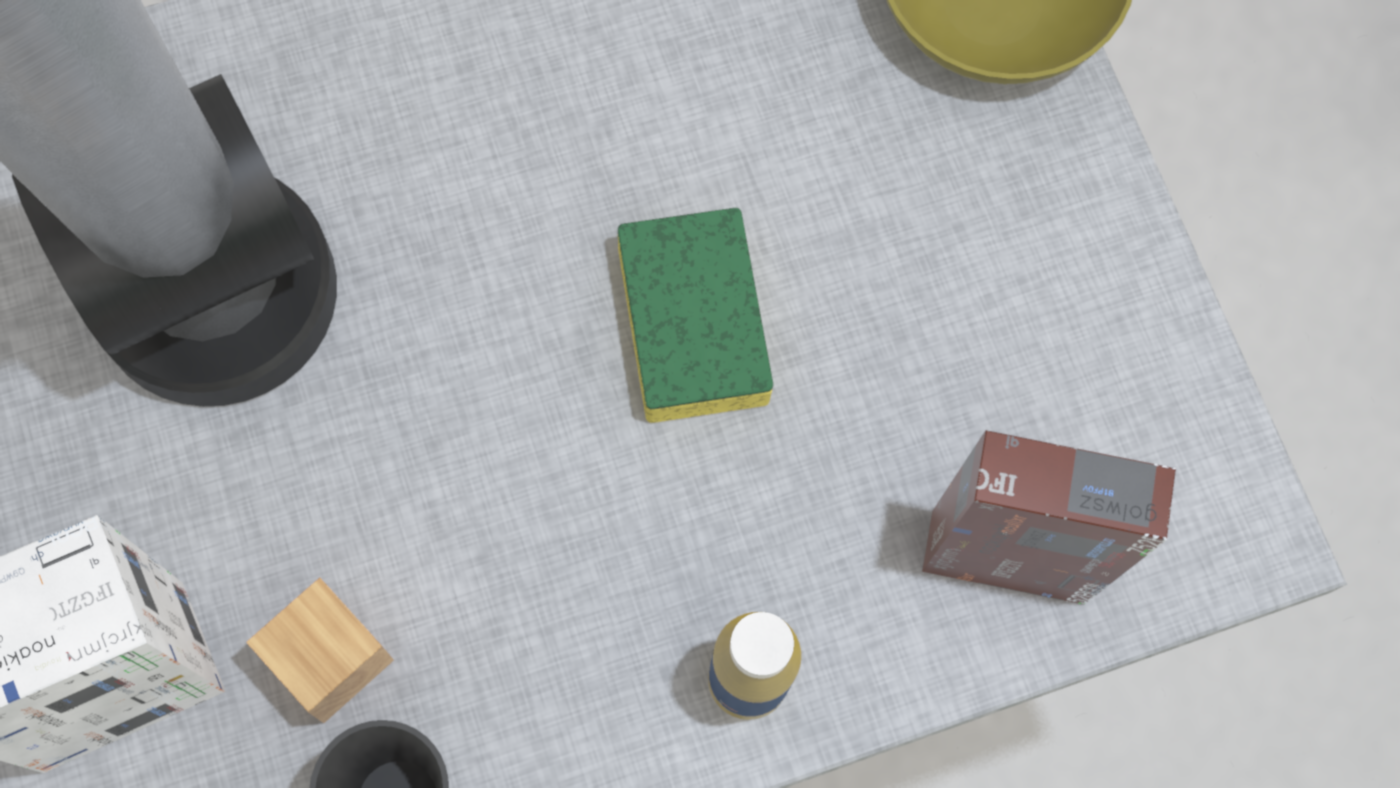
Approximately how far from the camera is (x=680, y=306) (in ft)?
3.366

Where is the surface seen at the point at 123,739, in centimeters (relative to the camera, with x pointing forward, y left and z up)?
(98.2, 30.8, -18.4)

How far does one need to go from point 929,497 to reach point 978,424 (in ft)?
0.171

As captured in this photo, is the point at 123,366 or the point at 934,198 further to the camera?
the point at 934,198

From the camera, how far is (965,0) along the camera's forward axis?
3.675 feet

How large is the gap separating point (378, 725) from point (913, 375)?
0.361 metres

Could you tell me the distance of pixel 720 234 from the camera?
40.91 inches

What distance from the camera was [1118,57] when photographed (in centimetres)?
205.1

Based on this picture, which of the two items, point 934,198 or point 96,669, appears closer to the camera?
point 96,669

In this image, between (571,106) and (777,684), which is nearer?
(777,684)

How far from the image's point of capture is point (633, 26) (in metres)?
1.113

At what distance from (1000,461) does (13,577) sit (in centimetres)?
45.8

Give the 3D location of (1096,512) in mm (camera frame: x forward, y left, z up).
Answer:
(859, -185, -55)

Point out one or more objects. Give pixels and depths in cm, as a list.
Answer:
- box (92,646): 83.1 cm

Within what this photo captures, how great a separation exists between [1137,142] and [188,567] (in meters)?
0.602

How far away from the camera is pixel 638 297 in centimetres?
102.7

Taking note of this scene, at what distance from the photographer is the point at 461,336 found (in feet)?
3.455

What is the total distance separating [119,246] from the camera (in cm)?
82.9
